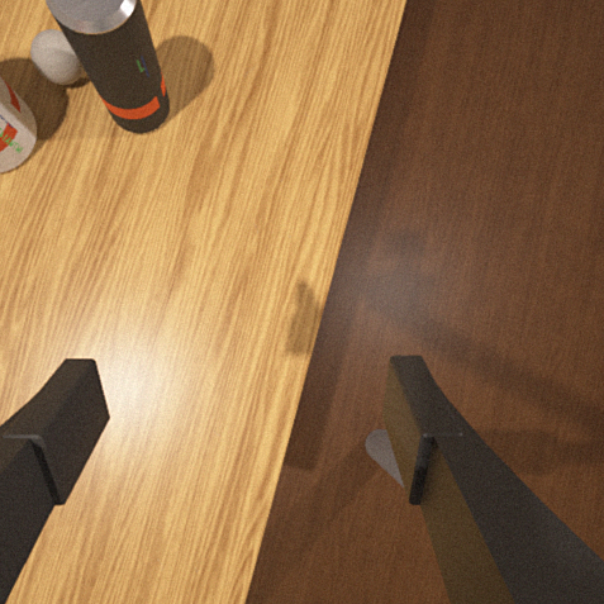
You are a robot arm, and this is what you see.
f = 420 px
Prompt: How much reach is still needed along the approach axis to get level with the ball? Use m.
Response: 0.304

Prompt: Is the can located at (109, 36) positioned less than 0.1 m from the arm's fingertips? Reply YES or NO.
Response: NO

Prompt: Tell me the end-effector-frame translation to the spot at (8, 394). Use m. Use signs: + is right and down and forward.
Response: -0.218, 0.161, 0.195

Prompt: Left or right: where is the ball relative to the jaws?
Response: left

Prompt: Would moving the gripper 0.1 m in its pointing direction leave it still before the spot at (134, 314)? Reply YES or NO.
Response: YES

